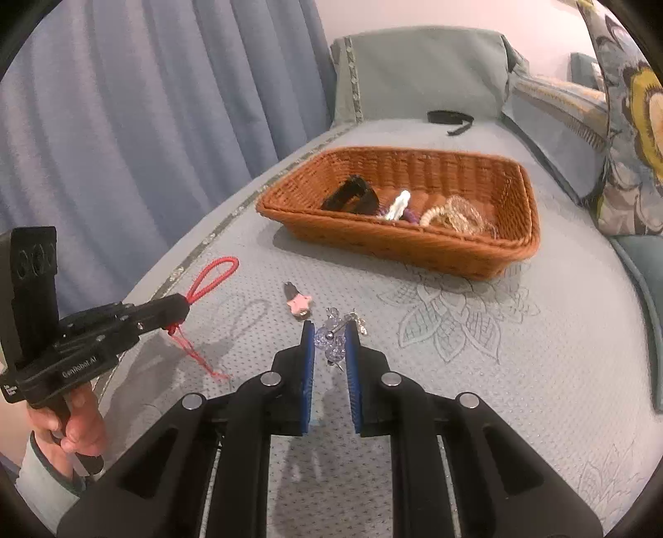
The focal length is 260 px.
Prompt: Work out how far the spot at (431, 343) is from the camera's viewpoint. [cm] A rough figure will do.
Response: Approximately 18cm

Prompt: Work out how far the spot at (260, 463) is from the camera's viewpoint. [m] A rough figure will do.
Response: Approximately 0.05m

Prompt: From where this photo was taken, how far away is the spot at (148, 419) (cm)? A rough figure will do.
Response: Approximately 17cm

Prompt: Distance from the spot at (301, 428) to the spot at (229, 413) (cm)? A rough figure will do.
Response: Approximately 2cm

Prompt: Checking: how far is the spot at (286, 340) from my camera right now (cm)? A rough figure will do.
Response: Approximately 21cm

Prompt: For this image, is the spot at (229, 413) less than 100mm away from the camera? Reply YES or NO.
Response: YES

